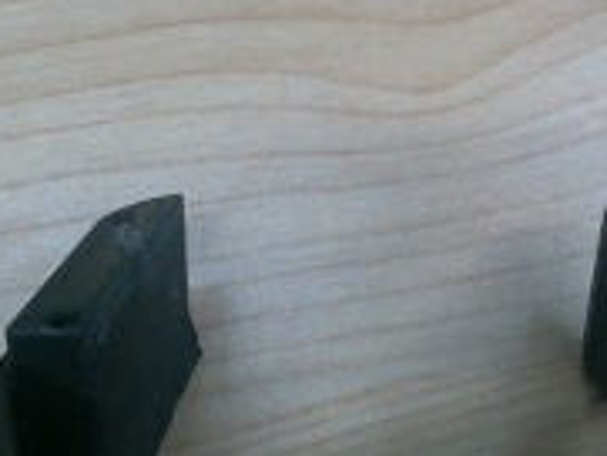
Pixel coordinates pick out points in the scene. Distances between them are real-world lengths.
> What's the length of the vector from point (92, 95) to point (269, 199)? Roughly is fine.
0.04 m
> depth of point (303, 186)
Roughly is fine.
0.12 m
> Judging from the image, how far is point (353, 149) from point (528, 82)? Roughly is fine.
0.03 m
> What is the depth value of point (353, 149)? Roughly is fine.
0.12 m
> From where the camera stands, is point (286, 377) or point (92, 95) closer?
point (286, 377)
